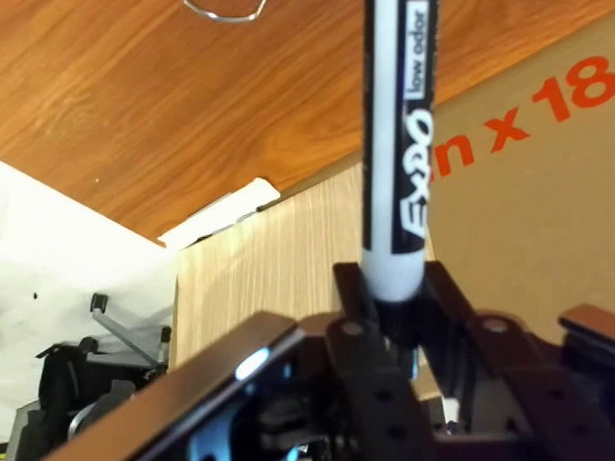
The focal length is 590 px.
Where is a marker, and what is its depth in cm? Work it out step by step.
Position in the image: (392, 152)
Endpoints: (363, 122), (433, 123)
Apparent span = √((433 - 363)² + (123 - 122)²) = 70 px
Real span ≈ 1.6 cm
Depth = focal length × real span / apparent span = 590 × 1.6 / 70 = 13.5 cm
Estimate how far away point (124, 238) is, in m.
1.749
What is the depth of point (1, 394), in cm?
277.8
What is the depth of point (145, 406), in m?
0.103
